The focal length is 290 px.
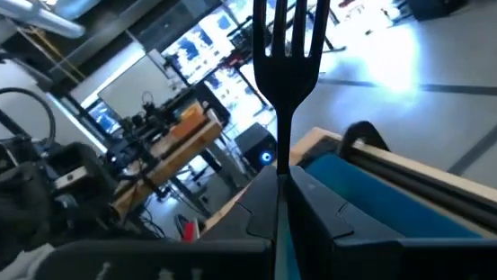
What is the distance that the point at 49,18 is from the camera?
3.11 m

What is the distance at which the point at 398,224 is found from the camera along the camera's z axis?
11.36 inches

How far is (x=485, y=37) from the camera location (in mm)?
1999

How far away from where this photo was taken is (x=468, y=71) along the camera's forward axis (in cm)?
183.0

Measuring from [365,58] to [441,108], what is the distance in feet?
5.88

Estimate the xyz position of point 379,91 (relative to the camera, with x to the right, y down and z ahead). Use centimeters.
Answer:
(112.9, -42.0, 246.2)

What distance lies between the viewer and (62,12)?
330.6 centimetres

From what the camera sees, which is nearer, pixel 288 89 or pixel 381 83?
pixel 288 89

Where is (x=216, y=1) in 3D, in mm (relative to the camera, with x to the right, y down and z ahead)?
(-420, -1809, 3783)

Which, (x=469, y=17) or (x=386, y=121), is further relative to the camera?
(x=469, y=17)

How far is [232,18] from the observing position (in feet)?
12.36

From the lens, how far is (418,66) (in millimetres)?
2315

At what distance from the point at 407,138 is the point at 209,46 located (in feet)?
9.11

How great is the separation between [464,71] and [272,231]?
233.6 centimetres

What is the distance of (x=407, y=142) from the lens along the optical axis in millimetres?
1684

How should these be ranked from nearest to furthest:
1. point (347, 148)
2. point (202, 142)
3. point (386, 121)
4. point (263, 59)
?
point (263, 59)
point (347, 148)
point (202, 142)
point (386, 121)

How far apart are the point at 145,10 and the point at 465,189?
4102 mm
